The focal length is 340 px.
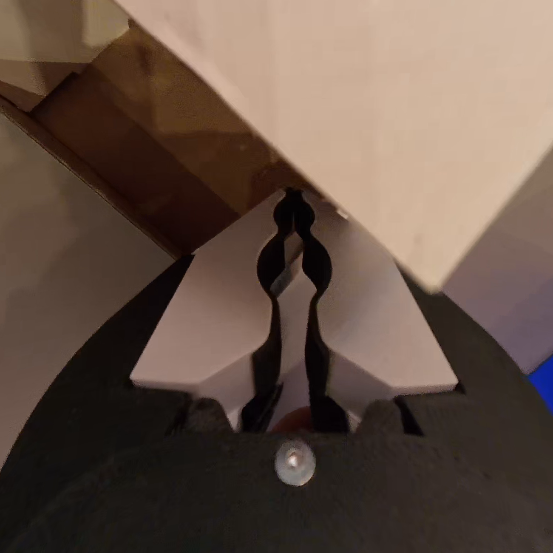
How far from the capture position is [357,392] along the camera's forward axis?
0.07 meters

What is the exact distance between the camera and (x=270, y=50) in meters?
0.04

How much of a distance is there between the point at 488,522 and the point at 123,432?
5.5 cm

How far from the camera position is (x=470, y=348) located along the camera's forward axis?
0.07 meters

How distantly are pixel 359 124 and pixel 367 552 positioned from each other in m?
0.05

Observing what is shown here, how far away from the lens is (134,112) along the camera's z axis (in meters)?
0.17

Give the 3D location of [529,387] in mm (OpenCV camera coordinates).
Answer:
(47, 20, 65)

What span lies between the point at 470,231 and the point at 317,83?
0.03 metres

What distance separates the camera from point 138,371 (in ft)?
0.23

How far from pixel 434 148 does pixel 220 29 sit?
0.03 meters

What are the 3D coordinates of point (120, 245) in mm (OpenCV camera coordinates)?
(-80, -18, 181)

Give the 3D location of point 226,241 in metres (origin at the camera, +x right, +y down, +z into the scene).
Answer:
(-0.014, -0.012, 0.101)

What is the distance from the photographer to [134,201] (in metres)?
0.18

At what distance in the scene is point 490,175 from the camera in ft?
0.15

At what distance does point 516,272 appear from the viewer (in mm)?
206

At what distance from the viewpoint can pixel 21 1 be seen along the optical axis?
125 mm
